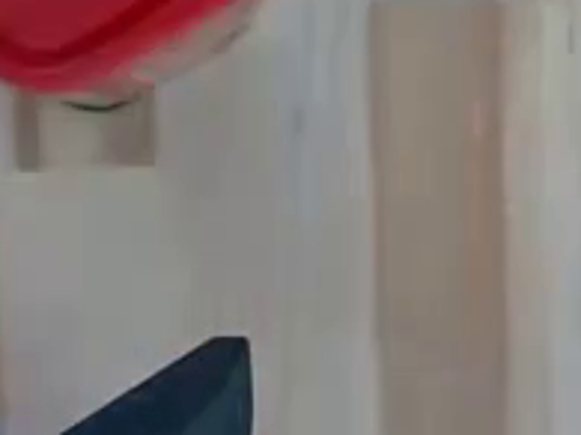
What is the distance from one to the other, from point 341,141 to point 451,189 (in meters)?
0.027

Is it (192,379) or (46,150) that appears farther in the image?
(46,150)

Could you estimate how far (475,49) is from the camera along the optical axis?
208 mm

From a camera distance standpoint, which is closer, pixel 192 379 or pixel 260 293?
pixel 192 379

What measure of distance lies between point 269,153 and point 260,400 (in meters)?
0.053

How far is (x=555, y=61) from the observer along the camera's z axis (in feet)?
0.691

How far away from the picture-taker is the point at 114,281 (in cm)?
20.2

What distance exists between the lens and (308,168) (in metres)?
0.206

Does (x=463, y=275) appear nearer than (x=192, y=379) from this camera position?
No

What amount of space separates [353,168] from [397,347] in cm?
4.0

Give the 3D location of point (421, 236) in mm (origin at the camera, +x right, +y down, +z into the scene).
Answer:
(29, 4, 209)

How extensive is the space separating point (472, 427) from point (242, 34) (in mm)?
99

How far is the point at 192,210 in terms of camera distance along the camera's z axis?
20.3cm

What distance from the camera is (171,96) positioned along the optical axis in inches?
7.93

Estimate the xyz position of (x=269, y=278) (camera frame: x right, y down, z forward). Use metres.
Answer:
(-0.004, 0.013, 0.206)

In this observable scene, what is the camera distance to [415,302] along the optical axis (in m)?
0.210

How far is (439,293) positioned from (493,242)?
1.6cm

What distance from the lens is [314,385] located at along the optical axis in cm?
20.9

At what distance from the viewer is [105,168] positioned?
20.1 cm

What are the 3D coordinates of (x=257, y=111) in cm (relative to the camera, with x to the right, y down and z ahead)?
(-0.6, -2.2, 20.4)

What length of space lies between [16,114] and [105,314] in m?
0.044
